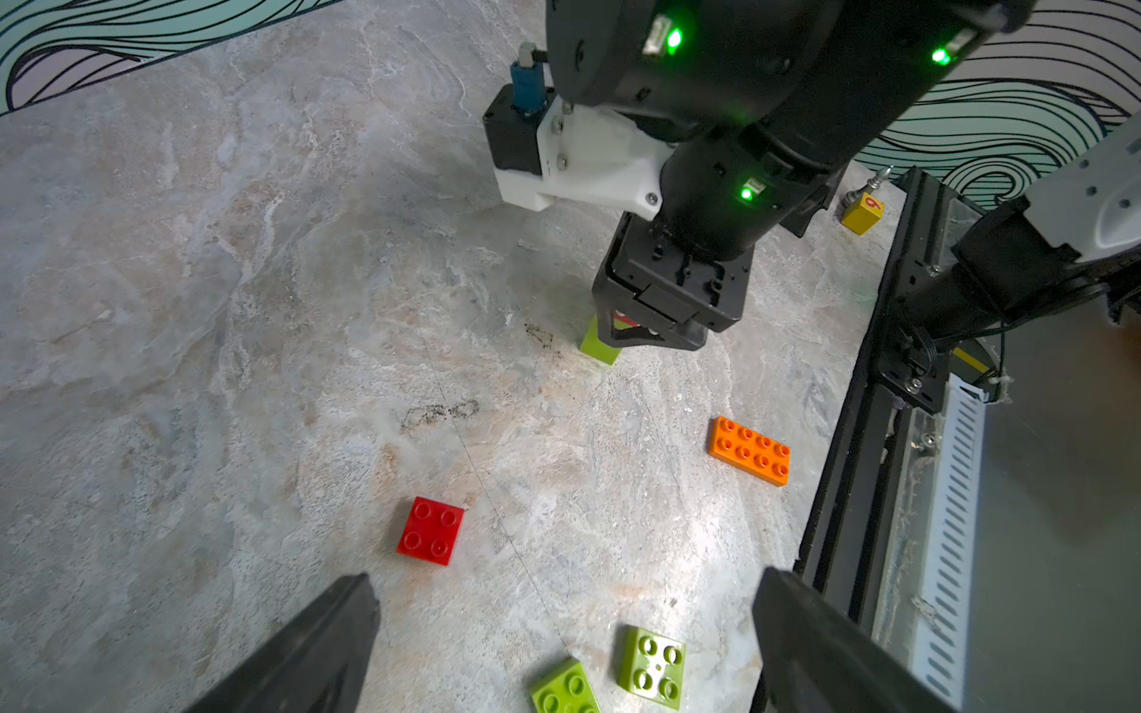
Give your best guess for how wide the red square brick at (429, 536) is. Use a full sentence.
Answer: The physical width of the red square brick at (429, 536) comes out to 3.2 cm.
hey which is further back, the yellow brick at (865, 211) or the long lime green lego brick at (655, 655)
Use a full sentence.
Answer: As for the yellow brick at (865, 211) and the long lime green lego brick at (655, 655), the farther away is the yellow brick.
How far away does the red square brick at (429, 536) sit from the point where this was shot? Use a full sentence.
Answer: The red square brick at (429, 536) lies at roughly 24.4 cm from the camera.
